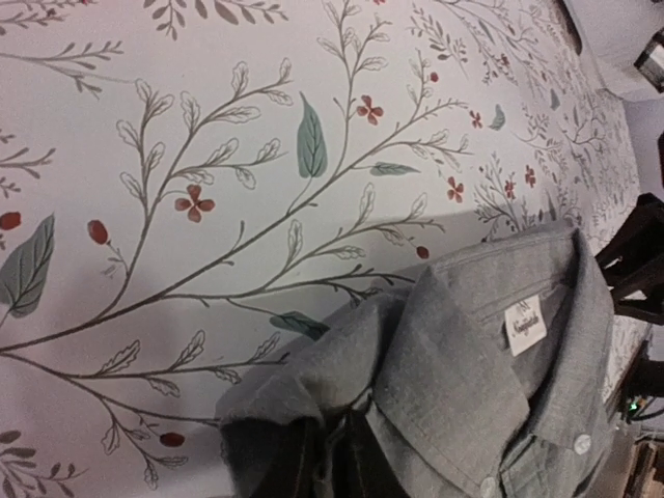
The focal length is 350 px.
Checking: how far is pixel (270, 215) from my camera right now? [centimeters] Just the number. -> 12.3
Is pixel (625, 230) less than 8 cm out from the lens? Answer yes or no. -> no
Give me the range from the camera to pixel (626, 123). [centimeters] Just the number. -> 48.8
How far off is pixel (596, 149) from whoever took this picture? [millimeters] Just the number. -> 331
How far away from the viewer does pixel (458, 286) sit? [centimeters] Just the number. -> 13.2
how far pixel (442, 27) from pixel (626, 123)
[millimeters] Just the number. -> 594
